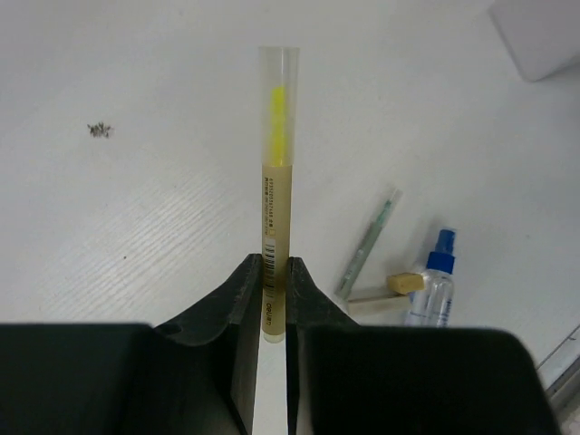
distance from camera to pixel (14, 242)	319 mm
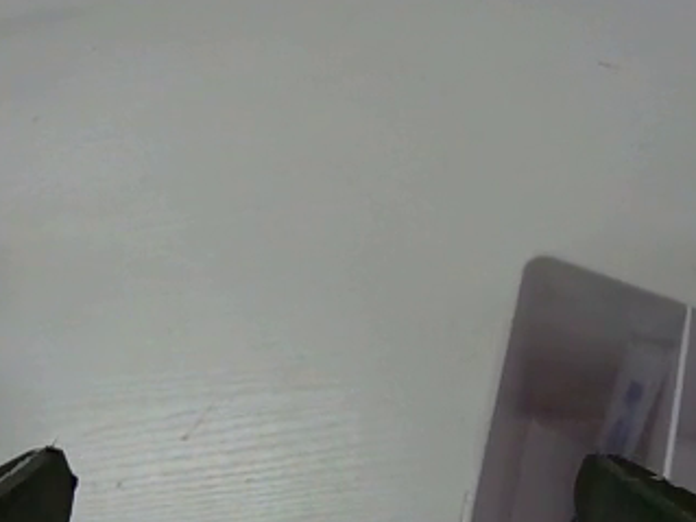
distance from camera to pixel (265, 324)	395 mm
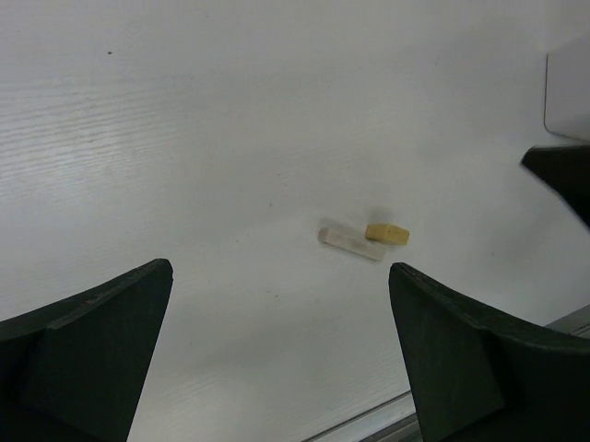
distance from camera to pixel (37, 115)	240 mm
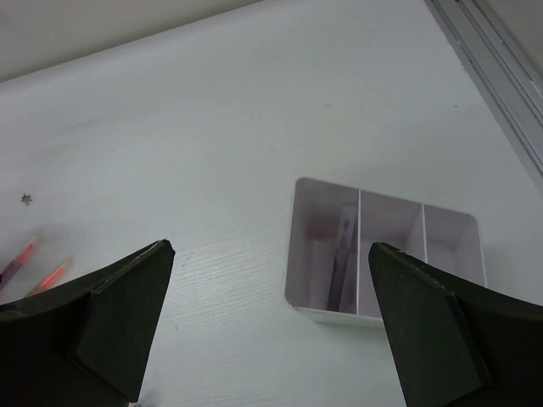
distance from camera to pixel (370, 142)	396 mm
